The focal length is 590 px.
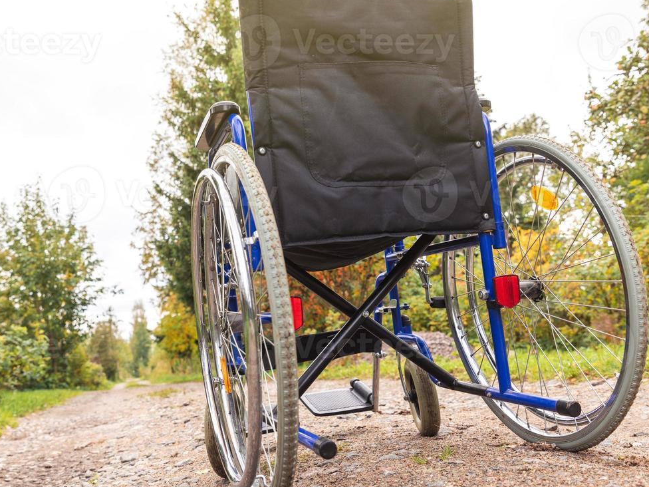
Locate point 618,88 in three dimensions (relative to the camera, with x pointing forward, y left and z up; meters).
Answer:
(6.88, -3.39, 1.80)

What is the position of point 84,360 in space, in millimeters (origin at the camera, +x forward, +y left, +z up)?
(20373, 8392, -4052)

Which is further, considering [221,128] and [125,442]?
[125,442]

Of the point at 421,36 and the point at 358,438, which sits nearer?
the point at 421,36

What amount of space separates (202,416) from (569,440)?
3461 millimetres

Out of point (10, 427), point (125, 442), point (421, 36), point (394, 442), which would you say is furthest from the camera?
point (10, 427)

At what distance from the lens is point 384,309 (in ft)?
8.30

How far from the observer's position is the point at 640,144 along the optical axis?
23.0ft

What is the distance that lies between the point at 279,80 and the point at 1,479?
301 centimetres

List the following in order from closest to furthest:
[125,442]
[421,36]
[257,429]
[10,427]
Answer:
[257,429] < [421,36] < [125,442] < [10,427]

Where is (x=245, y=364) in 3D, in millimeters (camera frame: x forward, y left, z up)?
(1713, 230, -347)

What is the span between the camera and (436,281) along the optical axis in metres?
8.04

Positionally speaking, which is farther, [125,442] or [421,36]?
[125,442]

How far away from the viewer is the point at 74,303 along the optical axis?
65.2 ft

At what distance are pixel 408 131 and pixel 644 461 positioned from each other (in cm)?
117

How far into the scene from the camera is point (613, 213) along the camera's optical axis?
171 cm

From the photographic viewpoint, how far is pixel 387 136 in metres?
1.86

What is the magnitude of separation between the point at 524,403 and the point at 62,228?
2147 cm

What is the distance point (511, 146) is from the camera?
6.82 feet

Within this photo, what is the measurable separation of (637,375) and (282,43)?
140cm

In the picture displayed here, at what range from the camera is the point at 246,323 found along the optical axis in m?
1.55

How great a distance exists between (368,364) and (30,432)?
371cm

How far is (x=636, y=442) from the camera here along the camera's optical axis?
7.30 ft
